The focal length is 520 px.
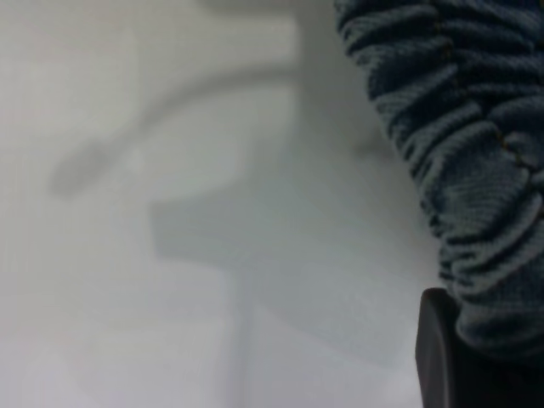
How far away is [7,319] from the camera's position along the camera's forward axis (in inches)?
10.77

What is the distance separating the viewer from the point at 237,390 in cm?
28.6

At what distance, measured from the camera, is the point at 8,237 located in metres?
0.263

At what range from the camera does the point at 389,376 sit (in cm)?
28.5

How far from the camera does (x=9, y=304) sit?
27.2cm

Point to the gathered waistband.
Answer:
(458, 169)

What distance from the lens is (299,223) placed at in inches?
10.40

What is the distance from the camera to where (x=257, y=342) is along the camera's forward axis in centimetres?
28.0
